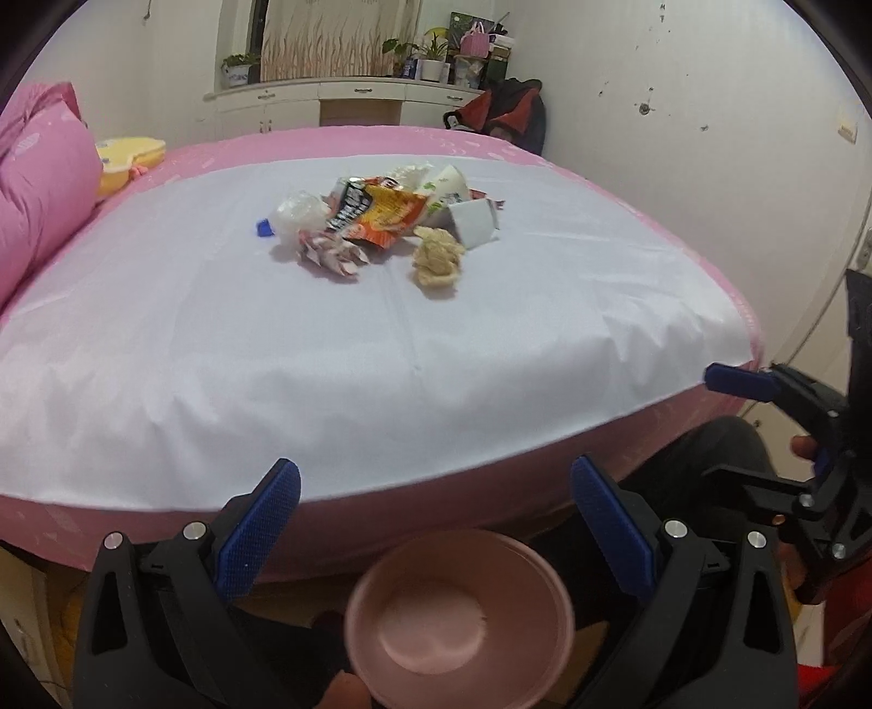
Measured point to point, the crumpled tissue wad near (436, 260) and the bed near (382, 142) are 0.837m apart.
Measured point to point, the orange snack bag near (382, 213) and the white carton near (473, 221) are 0.104m apart.
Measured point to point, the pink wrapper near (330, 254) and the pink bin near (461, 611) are 0.600m apart.
